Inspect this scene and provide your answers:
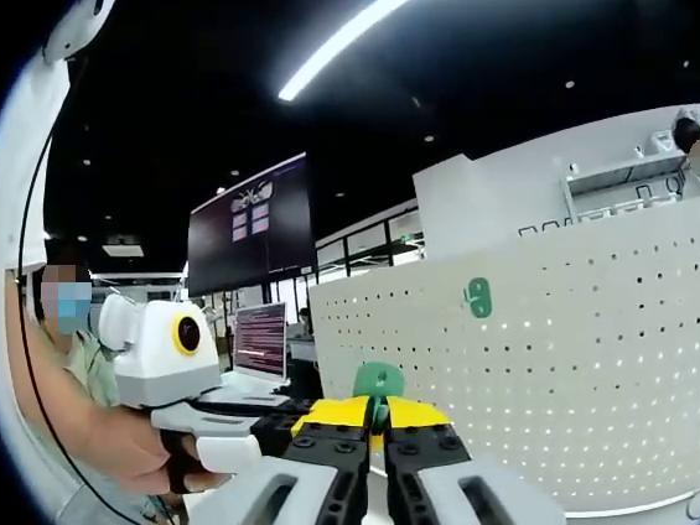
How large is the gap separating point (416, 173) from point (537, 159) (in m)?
1.521

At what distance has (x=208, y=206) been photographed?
2.870 feet

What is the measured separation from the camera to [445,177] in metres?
2.854

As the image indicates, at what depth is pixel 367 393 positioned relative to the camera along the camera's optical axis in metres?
0.119

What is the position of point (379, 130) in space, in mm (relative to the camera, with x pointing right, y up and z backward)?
(291, 1415, -2540)

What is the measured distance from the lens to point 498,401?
0.231 meters

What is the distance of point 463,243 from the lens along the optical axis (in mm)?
2655

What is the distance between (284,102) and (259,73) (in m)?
0.448

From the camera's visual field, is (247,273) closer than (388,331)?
No

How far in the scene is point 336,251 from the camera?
198.90 inches

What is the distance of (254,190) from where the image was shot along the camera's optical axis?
77.6cm

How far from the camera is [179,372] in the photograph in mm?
124

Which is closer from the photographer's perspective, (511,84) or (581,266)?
(581,266)

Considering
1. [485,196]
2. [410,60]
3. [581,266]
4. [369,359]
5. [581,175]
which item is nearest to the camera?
[581,266]

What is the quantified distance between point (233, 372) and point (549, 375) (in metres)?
0.965

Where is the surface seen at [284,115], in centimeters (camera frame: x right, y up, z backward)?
(-66.0, 142.0, -220.2)

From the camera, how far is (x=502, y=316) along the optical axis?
0.239 m

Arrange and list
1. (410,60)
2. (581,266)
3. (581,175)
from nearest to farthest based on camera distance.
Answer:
(581,266)
(581,175)
(410,60)

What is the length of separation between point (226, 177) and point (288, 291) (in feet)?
9.398

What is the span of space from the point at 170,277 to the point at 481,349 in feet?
19.990

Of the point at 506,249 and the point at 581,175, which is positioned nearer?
the point at 506,249

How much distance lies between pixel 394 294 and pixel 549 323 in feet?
0.677

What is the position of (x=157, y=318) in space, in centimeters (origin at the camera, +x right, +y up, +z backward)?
(-11.7, -3.2, -12.4)
